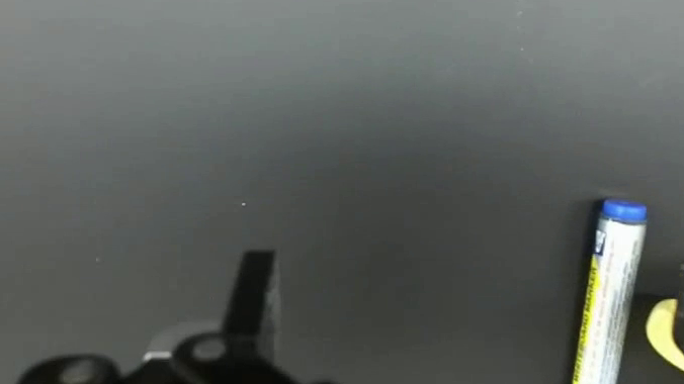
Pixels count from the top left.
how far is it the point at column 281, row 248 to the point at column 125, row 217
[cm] 7.0 centimetres.
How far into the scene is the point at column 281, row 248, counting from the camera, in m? 0.328 metres.
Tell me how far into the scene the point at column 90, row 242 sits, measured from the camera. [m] 0.331 metres.
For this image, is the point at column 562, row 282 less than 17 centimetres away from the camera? No.
